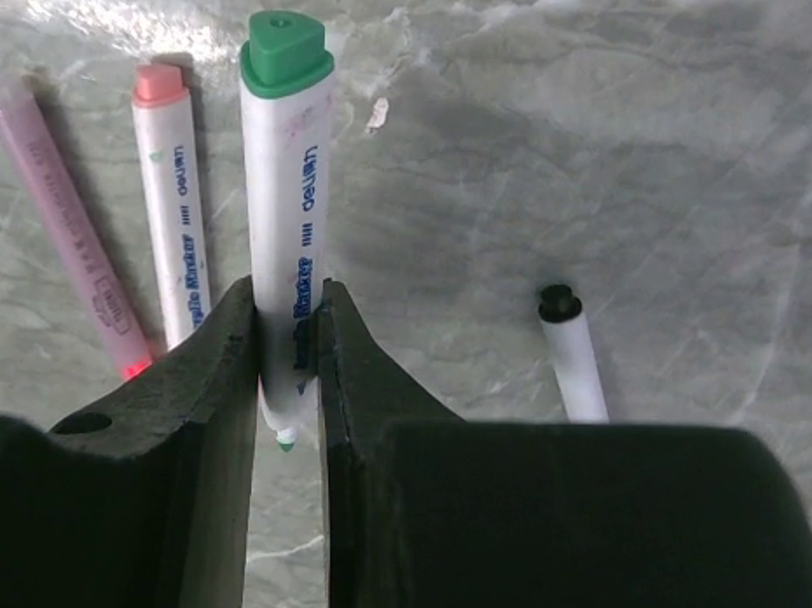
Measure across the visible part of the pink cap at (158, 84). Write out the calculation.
Physical span: about 1.0 cm
Endpoints: (137, 84), (182, 84)
Apparent span = 182 - 137 = 45 px
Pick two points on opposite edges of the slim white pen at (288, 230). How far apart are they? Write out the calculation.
Physical span: about 1.2 cm
Endpoints: (250, 230), (325, 230)
Apparent span = 325 - 250 = 75 px
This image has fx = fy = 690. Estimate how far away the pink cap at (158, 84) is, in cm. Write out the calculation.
Distance from the camera = focal length * physical span / apparent span = 690 * 1.0 / 45 = 15.3 cm
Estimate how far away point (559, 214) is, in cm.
15.3
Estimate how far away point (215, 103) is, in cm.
15.7
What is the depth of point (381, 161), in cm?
15.6
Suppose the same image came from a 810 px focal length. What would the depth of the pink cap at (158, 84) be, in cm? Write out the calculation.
Distance from the camera = focal length * physical span / apparent span = 810 * 1.0 / 45 = 18.0 cm
